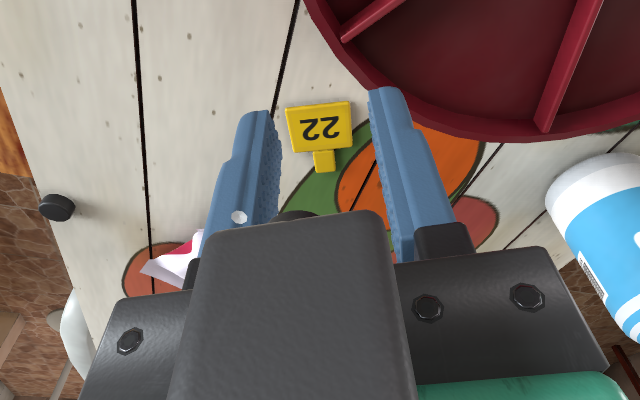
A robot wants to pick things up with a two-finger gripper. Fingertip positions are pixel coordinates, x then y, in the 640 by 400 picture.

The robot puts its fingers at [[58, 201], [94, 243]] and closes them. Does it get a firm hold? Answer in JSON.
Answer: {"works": false, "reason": "finger_hits_object"}

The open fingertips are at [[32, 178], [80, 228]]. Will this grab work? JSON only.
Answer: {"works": true}

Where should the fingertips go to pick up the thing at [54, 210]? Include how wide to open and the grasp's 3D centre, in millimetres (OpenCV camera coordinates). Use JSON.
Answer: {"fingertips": [[27, 191], [87, 217]], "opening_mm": 46, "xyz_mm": [-217, 4, 304]}

